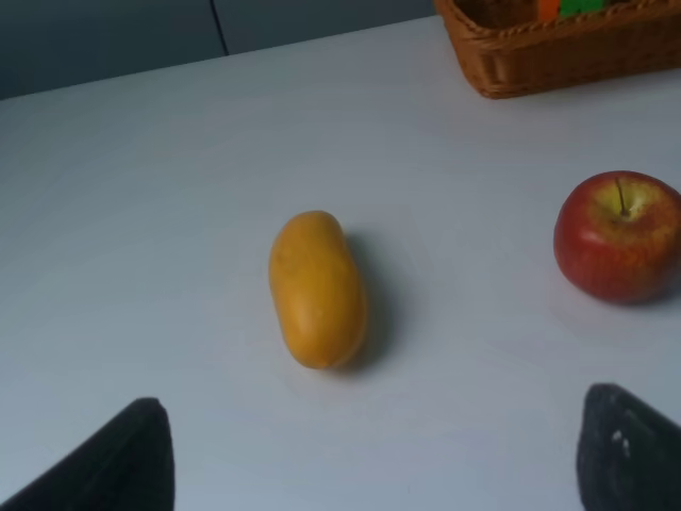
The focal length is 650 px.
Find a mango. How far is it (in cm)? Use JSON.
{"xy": [316, 287], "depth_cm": 40.2}
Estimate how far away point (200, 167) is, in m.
0.57
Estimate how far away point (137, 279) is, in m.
0.49
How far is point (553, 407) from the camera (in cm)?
39.7
